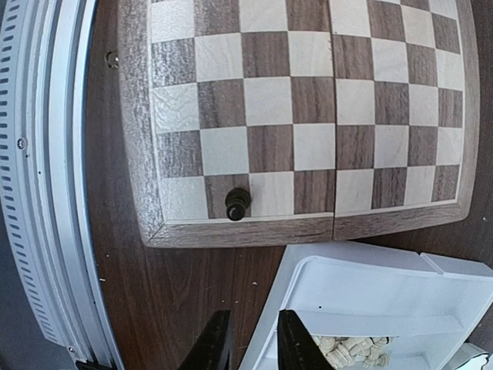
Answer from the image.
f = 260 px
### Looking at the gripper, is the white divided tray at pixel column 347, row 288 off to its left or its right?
right

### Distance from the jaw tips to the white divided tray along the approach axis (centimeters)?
10.1 cm

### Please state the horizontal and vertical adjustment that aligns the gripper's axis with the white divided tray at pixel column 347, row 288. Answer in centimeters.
8.9 cm to the right and 9.3 cm down

